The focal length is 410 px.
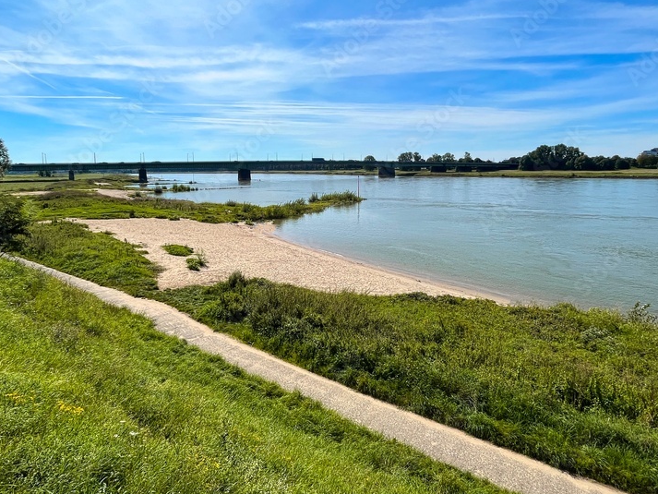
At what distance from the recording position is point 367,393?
989 centimetres

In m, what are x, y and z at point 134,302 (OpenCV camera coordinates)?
(-7.39, 2.05, 15.26)

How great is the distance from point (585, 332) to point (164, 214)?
45.6 meters

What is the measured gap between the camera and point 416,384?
9.74m

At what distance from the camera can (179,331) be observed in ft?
41.5

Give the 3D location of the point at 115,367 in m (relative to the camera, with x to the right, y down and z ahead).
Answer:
(-4.09, 2.27, 7.81)

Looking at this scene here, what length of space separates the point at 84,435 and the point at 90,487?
932 millimetres

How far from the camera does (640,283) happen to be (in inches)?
921

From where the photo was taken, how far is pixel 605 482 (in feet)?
24.0

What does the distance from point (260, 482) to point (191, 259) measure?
783 inches

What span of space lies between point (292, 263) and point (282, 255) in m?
3.11

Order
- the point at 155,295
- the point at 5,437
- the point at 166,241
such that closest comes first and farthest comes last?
the point at 5,437
the point at 155,295
the point at 166,241

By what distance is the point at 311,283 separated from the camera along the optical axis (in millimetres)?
20976

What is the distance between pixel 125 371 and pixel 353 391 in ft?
16.4

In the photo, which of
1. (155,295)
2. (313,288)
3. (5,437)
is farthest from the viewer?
(313,288)

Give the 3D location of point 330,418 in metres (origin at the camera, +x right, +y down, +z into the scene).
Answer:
(0.01, 3.33, 8.33)

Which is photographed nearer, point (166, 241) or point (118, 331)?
point (118, 331)

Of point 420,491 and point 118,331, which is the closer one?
point 420,491

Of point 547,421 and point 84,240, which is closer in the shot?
point 547,421

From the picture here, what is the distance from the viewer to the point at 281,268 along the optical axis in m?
24.4

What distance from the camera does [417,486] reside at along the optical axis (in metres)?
6.49

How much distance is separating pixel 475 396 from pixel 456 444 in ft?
4.75

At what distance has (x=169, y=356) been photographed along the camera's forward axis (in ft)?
33.8
